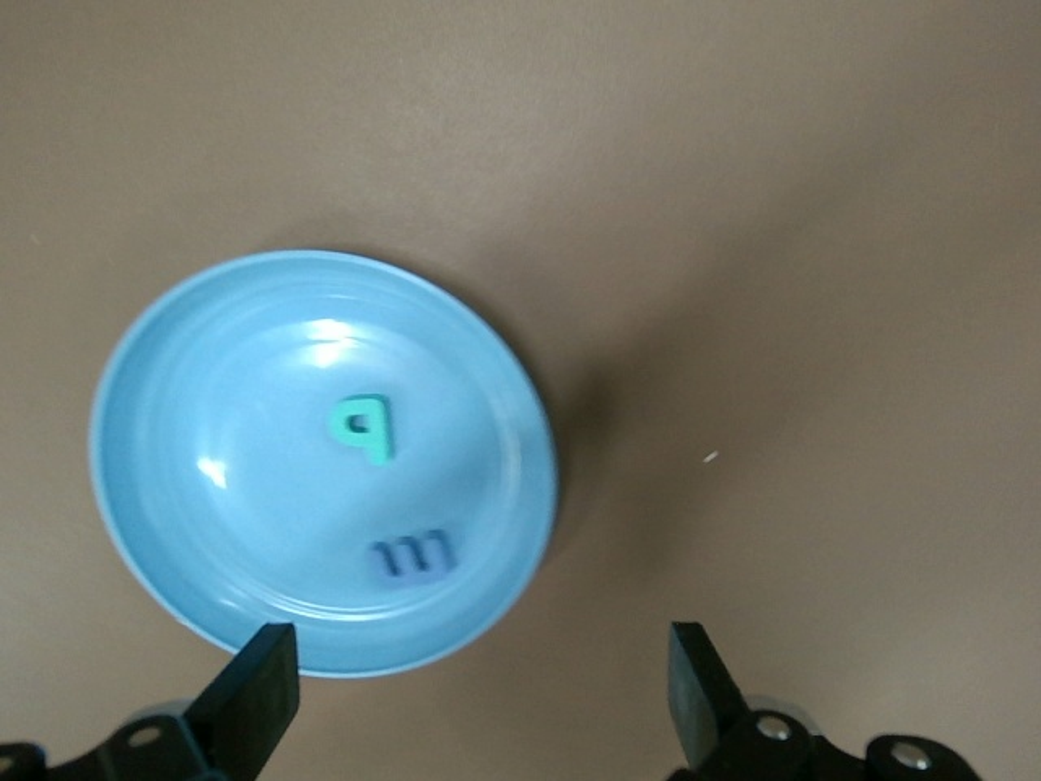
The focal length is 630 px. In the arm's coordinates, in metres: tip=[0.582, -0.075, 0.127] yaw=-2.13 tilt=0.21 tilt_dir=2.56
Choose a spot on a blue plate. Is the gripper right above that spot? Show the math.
Blue plate: at (322, 440)
Spot straight below the gripper: (503, 455)
Error right in the picture ~ -0.082 m
Error up in the picture ~ 0.007 m
Picture right, in the arm's axes = (cos(yaw), sin(yaw)) = (cos(-2.13), sin(-2.13)) = (-0.531, -0.848)
Picture up, in the arm's axes = (-sin(yaw), cos(yaw)) = (0.848, -0.531)
Move = error right * picture right + error up * picture up = -0.082 * (-0.531, -0.848) + 0.007 * (0.848, -0.531) = (0.049, 0.066) m
New position = tip + move = (0.582, -0.075) + (0.049, 0.066) = (0.631, -0.009) m
Distance to move = sqrt(0.049**2 + 0.066**2) = 0.082 m
Lined up (within 0.02 m)? 0.082 >= 0.02, so no
